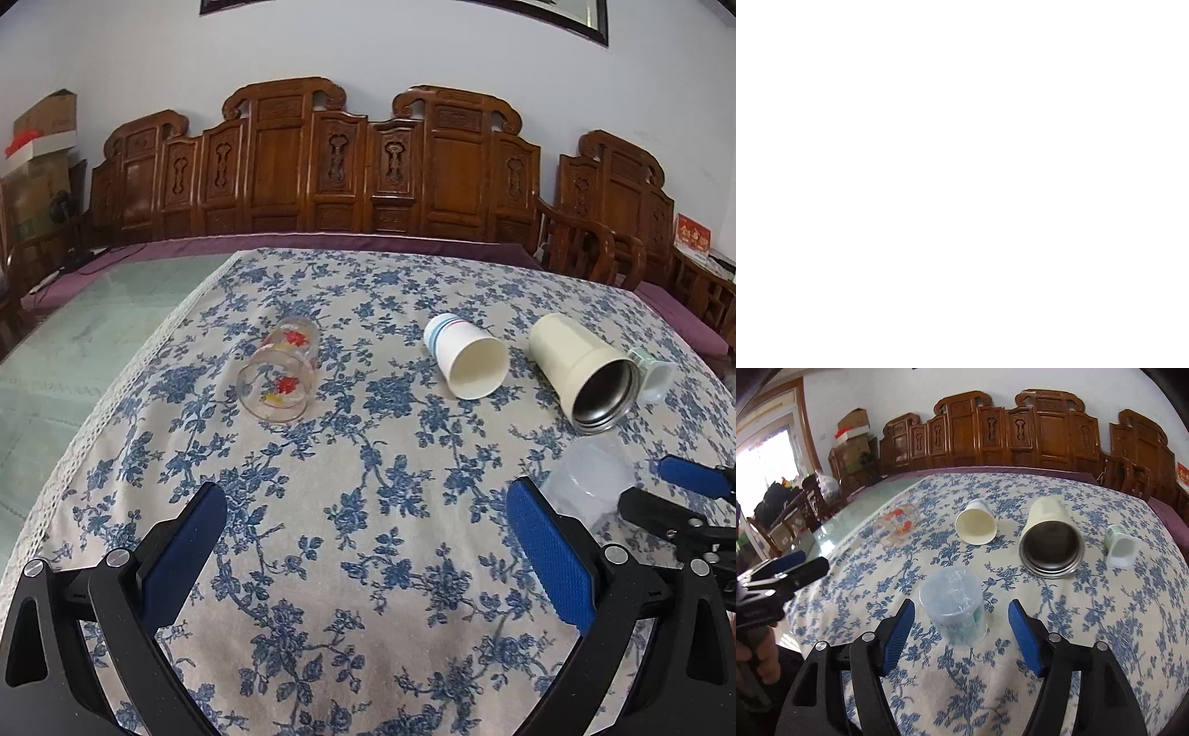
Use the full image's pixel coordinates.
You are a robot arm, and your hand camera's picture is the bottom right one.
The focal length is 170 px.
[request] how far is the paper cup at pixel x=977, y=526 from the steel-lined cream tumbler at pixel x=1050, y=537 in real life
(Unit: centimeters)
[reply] The distance is about 12.8 cm.
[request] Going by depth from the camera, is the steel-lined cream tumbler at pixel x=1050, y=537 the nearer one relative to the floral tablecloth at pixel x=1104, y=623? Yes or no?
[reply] no
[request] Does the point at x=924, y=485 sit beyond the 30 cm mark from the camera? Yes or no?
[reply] yes
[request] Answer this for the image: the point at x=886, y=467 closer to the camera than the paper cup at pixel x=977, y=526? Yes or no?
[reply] no
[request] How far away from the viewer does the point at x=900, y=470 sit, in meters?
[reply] Roughly 1.606 m.
